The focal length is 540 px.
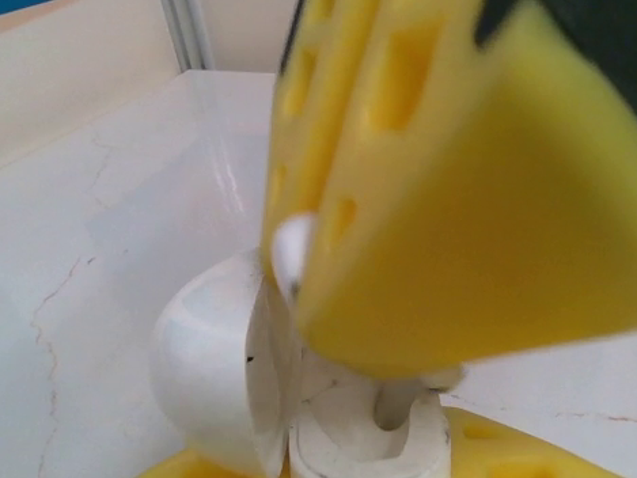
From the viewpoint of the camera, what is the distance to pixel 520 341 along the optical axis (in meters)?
0.049

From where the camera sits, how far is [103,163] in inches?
21.70

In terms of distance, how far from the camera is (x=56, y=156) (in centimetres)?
58.0

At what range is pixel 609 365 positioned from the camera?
25.8 cm

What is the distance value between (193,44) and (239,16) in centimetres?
8.5

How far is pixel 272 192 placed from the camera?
0.075m

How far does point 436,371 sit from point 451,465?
0.75 inches

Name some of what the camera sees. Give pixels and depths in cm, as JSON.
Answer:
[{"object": "white charging case", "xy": [361, 466], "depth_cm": 6.0}]

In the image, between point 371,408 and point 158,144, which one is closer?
point 371,408

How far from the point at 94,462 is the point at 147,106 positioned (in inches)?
19.96

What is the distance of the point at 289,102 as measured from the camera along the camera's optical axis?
0.079 meters

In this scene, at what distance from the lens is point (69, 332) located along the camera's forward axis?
13.50 inches

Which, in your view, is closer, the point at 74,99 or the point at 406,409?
the point at 406,409

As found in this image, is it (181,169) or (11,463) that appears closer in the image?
(11,463)

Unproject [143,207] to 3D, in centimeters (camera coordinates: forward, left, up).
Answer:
(46.5, 14.7, 2.7)

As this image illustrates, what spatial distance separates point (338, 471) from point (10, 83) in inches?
26.29

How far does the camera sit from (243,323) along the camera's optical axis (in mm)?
63

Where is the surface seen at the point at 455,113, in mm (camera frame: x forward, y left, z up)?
(35, -9, 8)
